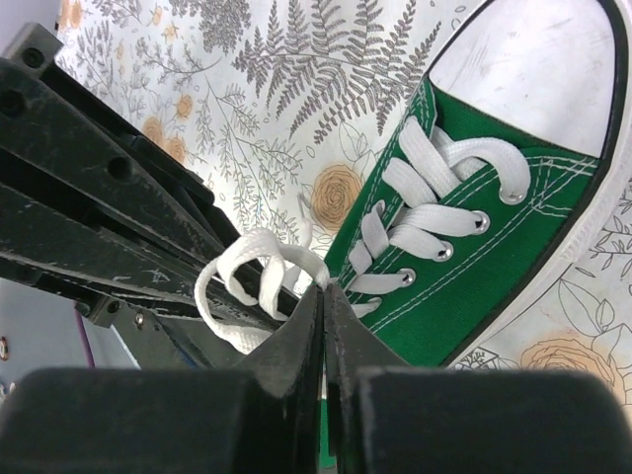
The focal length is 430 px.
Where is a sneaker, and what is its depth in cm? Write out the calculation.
Location: (493, 190)
Edges: (405, 116), (601, 224)
Span in pixels = sqrt((601 - 405)**2 + (224 - 116)**2) = 224 px
True span ~ 8.4 cm
Depth = focal length * true span / span in pixels = 430 * 8.4 / 224 = 16.1 cm
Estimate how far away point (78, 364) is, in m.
0.49
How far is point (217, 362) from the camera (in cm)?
32.9
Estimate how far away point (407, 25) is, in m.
0.22
